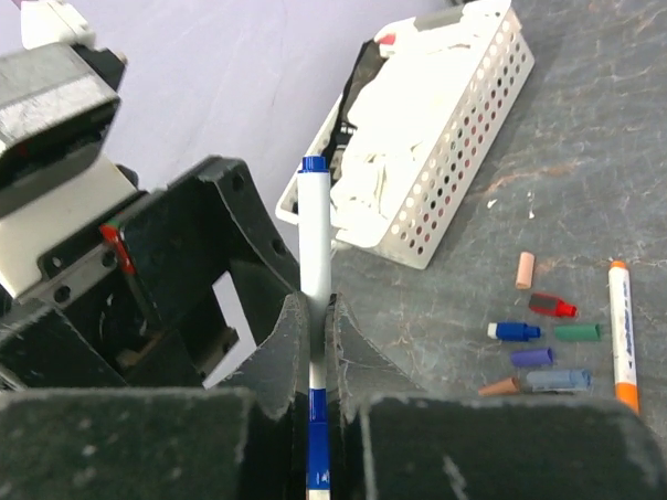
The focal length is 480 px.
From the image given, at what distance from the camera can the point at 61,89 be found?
13.0 centimetres

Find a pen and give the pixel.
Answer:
(313, 237)

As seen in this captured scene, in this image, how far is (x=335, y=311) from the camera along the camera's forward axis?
4.92 inches

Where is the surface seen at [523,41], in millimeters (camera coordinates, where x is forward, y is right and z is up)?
(504, 201, 220)

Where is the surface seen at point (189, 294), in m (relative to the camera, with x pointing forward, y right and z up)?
(0.192, -0.058, -0.018)

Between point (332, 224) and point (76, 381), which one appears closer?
point (76, 381)

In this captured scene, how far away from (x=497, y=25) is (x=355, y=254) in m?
0.288

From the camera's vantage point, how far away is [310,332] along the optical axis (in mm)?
108

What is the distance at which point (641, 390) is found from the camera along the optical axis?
319mm

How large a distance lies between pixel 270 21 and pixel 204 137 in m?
0.165

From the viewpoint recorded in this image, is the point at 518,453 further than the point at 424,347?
No

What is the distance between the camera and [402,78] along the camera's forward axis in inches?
20.74

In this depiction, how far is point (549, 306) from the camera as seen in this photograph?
378 millimetres

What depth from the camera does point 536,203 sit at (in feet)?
1.455

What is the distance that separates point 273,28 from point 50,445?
62.7 cm

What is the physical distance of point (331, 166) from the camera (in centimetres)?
59.3

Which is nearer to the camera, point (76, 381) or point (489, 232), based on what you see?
point (76, 381)

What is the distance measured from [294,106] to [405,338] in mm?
339
